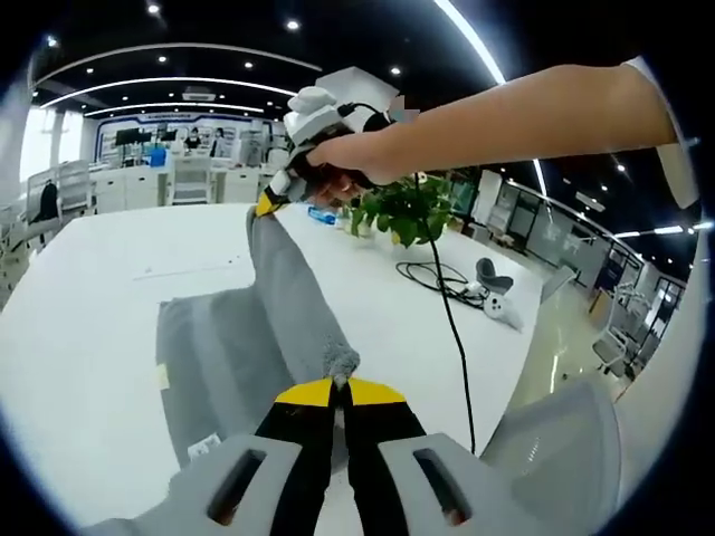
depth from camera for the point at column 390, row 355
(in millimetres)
366 mm
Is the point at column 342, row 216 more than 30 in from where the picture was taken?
yes
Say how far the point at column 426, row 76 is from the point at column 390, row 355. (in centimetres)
416.3 cm
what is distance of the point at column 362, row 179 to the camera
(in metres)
0.284 m
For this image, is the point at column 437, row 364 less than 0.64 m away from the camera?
yes
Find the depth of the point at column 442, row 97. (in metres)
3.089 m
